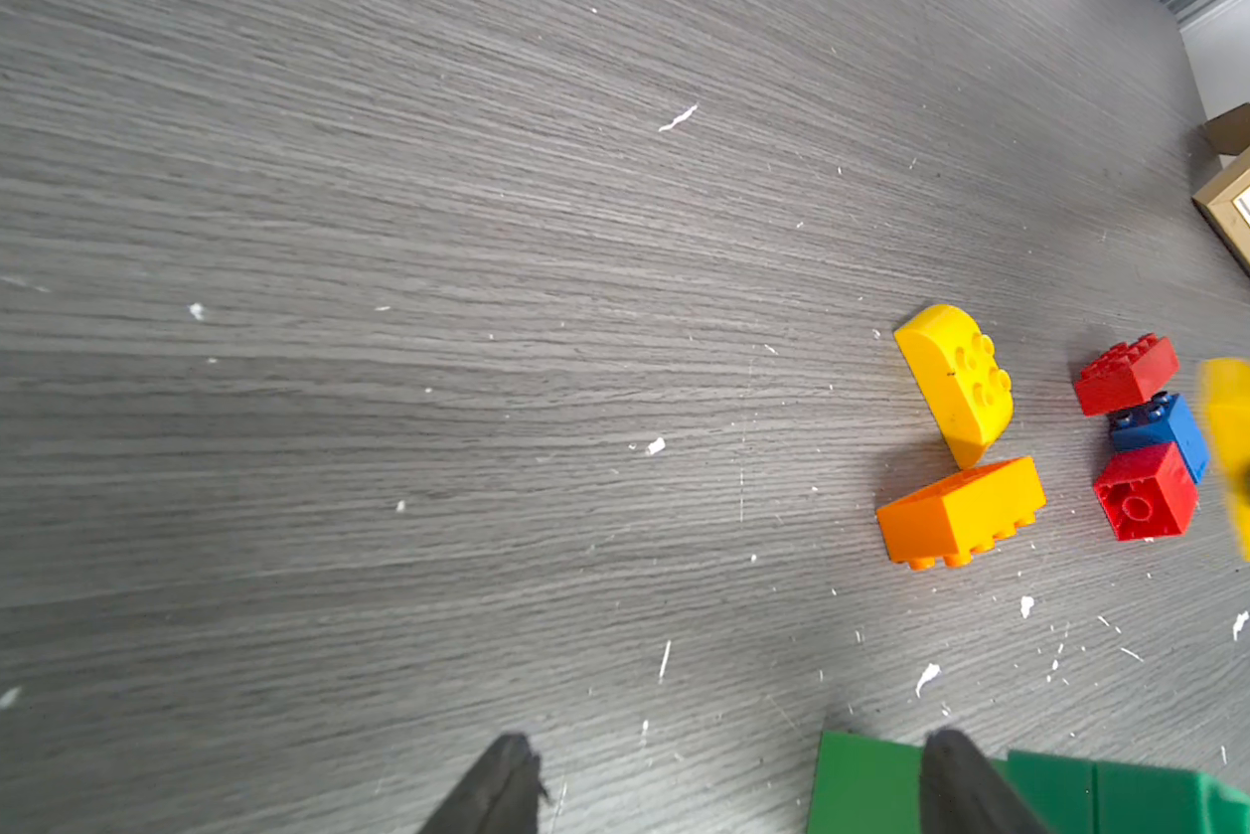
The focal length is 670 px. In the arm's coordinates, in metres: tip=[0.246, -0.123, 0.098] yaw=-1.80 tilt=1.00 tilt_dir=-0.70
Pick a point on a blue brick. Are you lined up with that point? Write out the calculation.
Blue brick: pixel (1161, 421)
Spot straight below the gripper: (513, 738)
Offset right in the picture ≈ 0.327 m
Offset up in the picture ≈ 0.134 m
Picture right, in the arm's axes = (cos(yaw), sin(yaw)) = (cos(-1.80), sin(-1.80)) = (-0.227, -0.974)
Picture up, in the arm's axes = (-sin(yaw), cos(yaw)) = (0.974, -0.227)
Move = offset right × picture right + offset up × picture up = 0.327 × (-0.227, -0.974) + 0.134 × (0.974, -0.227) = (0.056, -0.349) m
Target = tip + move = (0.246, -0.123) + (0.056, -0.349) = (0.302, -0.472) m
Length of the move = √(0.056² + (-0.349)²) = 0.353 m
Lined up (within 0.02 m)? 0.353 ≥ 0.02, so no
